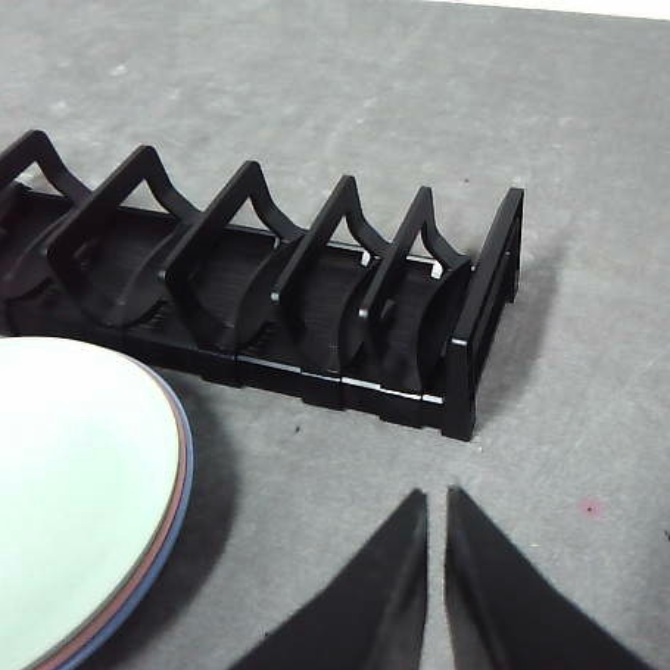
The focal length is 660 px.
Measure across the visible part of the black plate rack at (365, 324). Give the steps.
Physical span: about 12.0 cm
Edge pixels: (210, 379), (238, 170)
Span in the image = sqrt((238 - 210)^2 + (379 - 170)^2) = 211 px
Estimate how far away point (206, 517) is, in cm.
32.9
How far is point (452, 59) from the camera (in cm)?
61.7
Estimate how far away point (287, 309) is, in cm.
33.0
